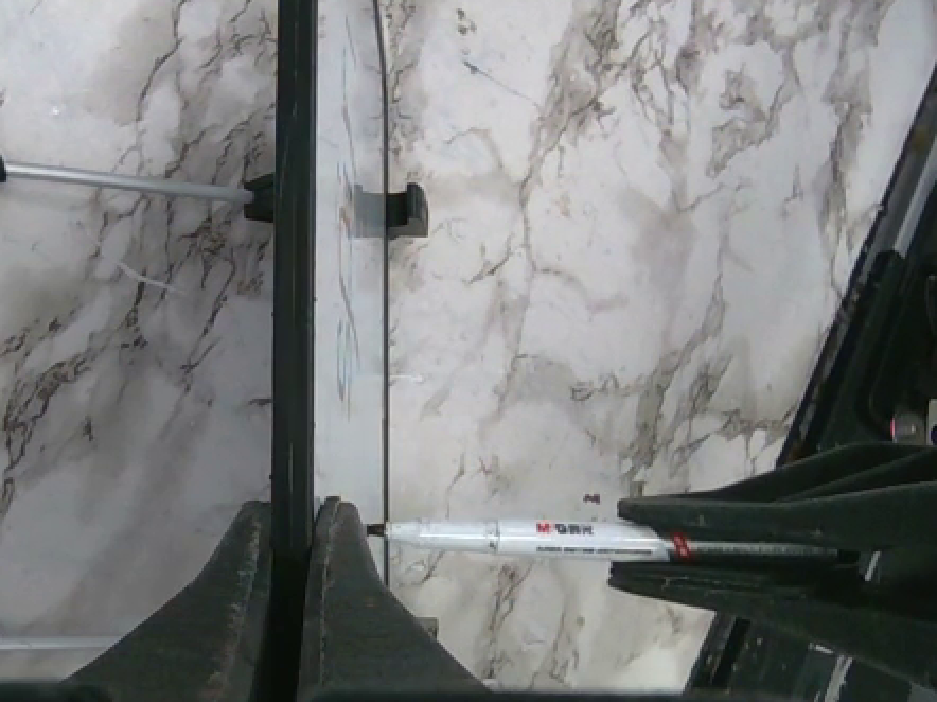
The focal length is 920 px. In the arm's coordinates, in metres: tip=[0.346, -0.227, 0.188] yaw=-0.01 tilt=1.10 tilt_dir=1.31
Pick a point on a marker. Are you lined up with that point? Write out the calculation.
Marker: at (630, 539)
Spot straight below the gripper: (90, 543)
Gap right in the image ≈ 0.111 m
Gap up in the image ≈ -0.001 m
Image right, in the arm's axes = (cos(yaw), sin(yaw)) = (cos(-0.01), sin(-0.01)) = (1.000, -0.010)
Image up, in the arm's axes = (-sin(yaw), cos(yaw)) = (0.010, 1.000)
Move = gap right × image right + gap up × image up = 0.111 × (1.000, -0.010) + (-0.001) × (0.010, 1.000) = (0.111, -0.002) m
New position = tip + move = (0.346, -0.227) + (0.111, -0.002) = (0.457, -0.229) m
Distance to move = √(0.111² + (-0.002)²) = 0.111 m
Lined up (within 0.02 m)? 0.111 ≥ 0.02, so no
